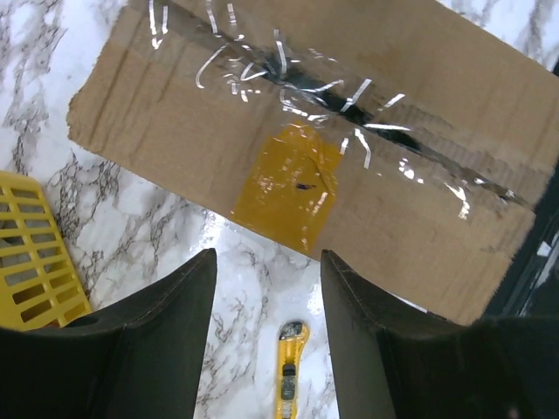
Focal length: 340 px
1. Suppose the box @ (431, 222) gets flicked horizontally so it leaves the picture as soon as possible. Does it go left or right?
right
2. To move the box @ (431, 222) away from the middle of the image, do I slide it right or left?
right
